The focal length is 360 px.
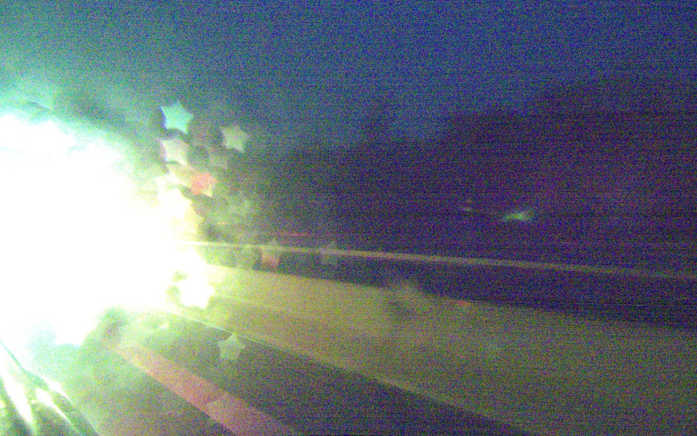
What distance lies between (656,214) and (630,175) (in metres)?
4.06

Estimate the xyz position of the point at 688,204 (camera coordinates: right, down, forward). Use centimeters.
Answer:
(2316, -83, 2431)

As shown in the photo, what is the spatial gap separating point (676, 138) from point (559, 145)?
7196mm

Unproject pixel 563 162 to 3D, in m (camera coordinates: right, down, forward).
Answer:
(15.46, -3.72, 25.36)

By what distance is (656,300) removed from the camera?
3.54 metres

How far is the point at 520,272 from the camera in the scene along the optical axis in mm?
4364

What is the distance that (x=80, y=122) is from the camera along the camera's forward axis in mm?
1081

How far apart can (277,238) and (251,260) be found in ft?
103

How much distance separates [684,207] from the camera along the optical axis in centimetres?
2512

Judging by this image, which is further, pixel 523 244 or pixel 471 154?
pixel 471 154

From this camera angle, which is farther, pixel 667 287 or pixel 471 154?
pixel 471 154

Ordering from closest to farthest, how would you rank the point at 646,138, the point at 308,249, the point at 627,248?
the point at 308,249
the point at 627,248
the point at 646,138

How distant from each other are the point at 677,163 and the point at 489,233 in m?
13.0

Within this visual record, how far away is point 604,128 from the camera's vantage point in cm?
2471

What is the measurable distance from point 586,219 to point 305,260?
25.2 meters

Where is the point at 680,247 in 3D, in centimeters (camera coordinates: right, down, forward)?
(1439, 130, 1546)

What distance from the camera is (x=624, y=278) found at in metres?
3.70

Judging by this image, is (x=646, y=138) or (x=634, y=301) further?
(x=646, y=138)

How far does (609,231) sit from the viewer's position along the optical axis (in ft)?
72.9

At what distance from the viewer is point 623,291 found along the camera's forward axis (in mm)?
3690

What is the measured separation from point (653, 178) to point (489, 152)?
11.0 m

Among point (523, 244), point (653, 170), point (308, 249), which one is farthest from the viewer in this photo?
point (653, 170)

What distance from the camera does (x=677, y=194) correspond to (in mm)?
25881
